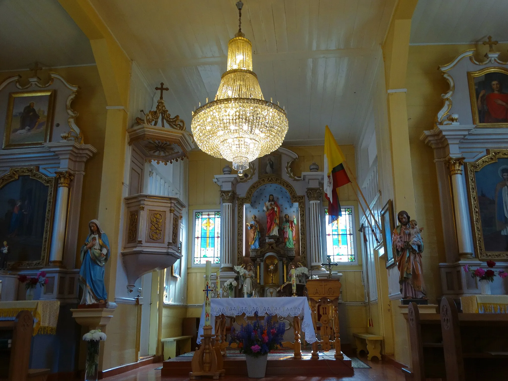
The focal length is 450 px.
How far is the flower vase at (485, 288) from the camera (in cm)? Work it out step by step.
Endpoints: (485, 279), (485, 294)
Physical size ≈ 20.8 cm
Size in pixels = 294 − 279 = 15 px
Distance from the camera = focal length × physical size / size in pixels = 450 × 20.8 / 15 = 624.0 cm
